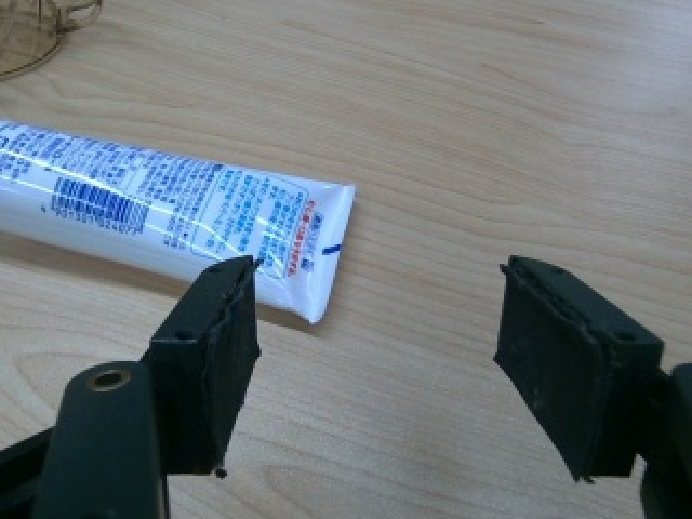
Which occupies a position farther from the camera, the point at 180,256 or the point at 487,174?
the point at 487,174

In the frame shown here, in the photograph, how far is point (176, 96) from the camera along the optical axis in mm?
231

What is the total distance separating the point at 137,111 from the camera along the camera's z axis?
0.224 metres

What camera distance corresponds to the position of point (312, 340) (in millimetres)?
157

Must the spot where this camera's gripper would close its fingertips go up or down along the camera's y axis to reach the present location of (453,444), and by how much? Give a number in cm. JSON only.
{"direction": "down", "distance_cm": 4.8}

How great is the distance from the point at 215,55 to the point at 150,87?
1.61 inches

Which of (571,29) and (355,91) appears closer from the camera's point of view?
(355,91)

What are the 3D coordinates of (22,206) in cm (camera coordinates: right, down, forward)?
(-10.7, -1.8, 15.2)

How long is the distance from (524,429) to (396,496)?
44 millimetres

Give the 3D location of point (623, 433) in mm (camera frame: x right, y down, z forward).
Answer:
(42, 27, 72)

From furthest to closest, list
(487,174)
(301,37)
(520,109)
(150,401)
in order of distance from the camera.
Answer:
1. (301,37)
2. (520,109)
3. (487,174)
4. (150,401)

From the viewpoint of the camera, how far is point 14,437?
13.6 cm

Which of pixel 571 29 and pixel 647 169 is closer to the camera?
pixel 647 169

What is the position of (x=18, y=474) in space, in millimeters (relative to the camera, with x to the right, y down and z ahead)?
(-44, 29, 62)

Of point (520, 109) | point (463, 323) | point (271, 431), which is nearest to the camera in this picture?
point (271, 431)

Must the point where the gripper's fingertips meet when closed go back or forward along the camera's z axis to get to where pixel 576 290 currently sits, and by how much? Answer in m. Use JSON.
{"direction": "back", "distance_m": 0.028}

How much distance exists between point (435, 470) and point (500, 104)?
0.578 feet

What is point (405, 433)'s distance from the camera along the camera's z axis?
0.141m

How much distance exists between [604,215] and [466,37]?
0.137 metres

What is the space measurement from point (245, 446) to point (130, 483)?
9.4 cm

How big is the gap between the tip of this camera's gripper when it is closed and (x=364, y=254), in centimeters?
6.6

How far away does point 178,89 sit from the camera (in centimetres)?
23.4

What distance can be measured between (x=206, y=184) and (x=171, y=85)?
0.105 metres

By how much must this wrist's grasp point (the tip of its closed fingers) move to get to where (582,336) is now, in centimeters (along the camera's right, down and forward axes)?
(3.0, 0.5, -3.9)

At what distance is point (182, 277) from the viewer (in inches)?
6.25

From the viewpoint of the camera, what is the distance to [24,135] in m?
0.157

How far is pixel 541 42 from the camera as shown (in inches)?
10.51
